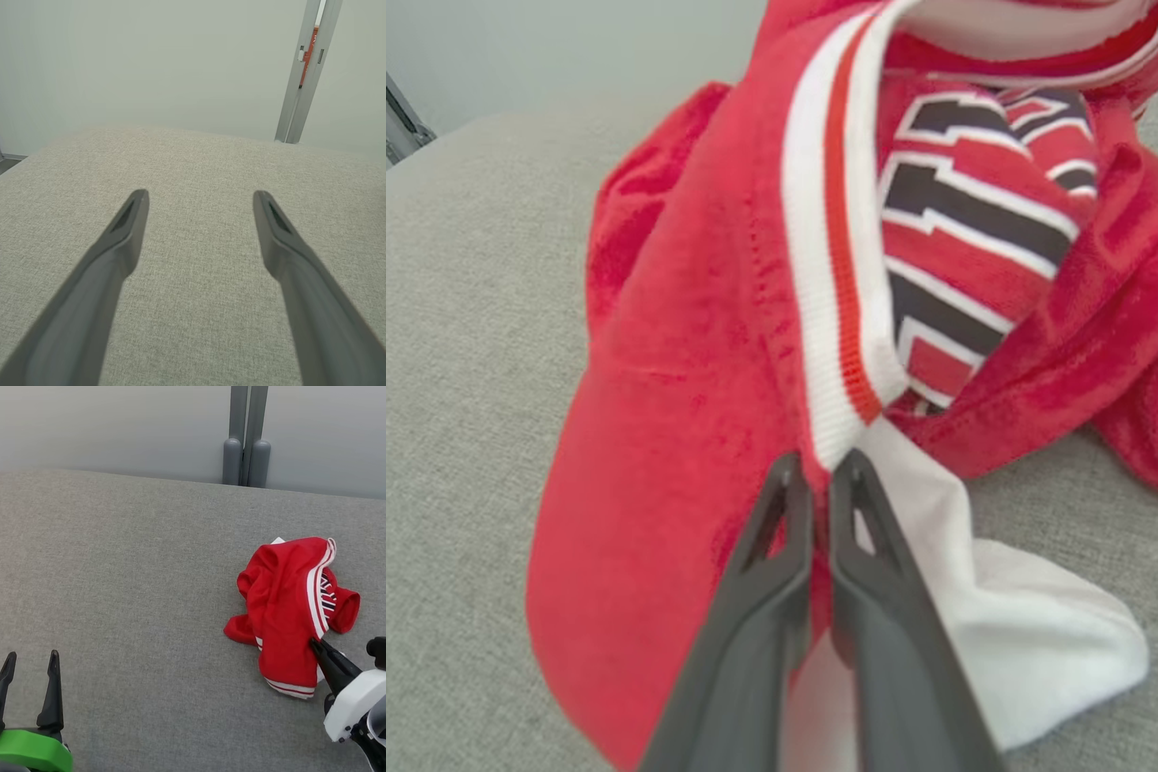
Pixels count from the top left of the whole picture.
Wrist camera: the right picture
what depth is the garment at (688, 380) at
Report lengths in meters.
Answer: I'd estimate 0.113 m.
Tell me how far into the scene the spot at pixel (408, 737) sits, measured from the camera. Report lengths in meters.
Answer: Approximately 0.174 m.
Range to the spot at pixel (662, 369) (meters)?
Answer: About 0.115 m.
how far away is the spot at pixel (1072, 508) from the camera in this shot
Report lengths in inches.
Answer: About 5.9 in.
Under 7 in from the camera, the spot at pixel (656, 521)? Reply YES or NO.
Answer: YES
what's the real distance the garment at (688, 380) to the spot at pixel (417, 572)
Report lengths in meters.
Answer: Somewhere around 0.151 m.
